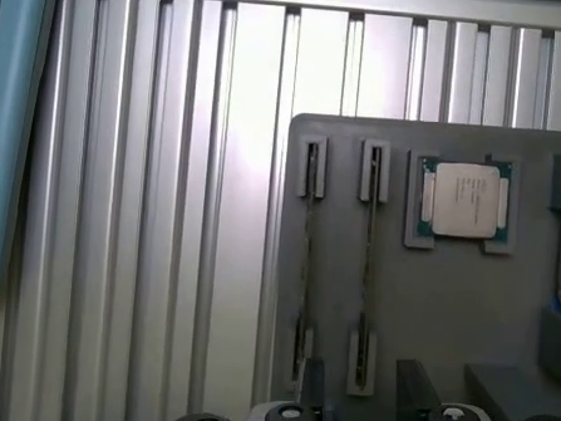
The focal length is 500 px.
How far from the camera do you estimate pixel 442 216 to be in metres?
0.280

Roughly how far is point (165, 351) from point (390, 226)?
16.2 centimetres

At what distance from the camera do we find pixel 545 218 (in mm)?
286

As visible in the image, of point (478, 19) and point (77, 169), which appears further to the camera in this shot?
point (77, 169)

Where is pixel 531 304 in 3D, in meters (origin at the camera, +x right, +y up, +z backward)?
(0.152, -0.057, -0.289)

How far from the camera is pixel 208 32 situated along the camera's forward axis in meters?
0.311

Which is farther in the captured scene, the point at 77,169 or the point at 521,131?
the point at 77,169

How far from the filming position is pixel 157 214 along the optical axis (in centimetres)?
31.9

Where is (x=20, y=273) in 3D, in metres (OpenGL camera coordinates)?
(-0.163, -0.039, -0.327)

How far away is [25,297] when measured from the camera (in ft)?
1.071

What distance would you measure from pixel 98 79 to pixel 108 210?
85 millimetres

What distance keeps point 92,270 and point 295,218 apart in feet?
0.438

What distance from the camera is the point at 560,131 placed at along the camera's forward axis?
285mm

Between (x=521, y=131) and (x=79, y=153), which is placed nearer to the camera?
(x=521, y=131)

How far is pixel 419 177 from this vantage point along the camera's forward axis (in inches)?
11.21

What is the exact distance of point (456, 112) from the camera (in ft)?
0.973

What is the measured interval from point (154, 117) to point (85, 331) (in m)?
0.142
